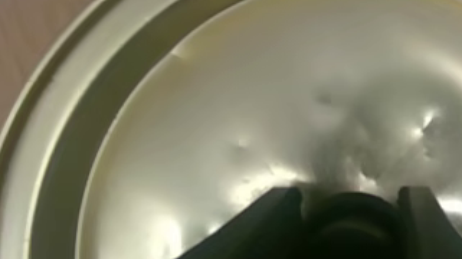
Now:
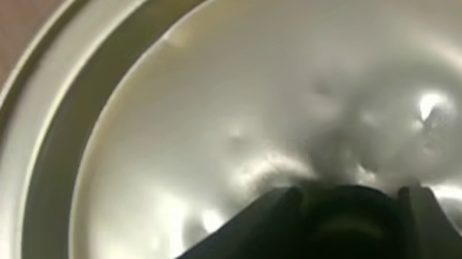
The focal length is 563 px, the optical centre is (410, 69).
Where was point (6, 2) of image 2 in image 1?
hidden
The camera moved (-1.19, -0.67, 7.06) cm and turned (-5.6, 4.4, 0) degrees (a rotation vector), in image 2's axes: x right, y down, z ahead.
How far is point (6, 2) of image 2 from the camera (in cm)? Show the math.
Match in image 1: hidden, so can't triangulate
Depth ~ 20.7 cm
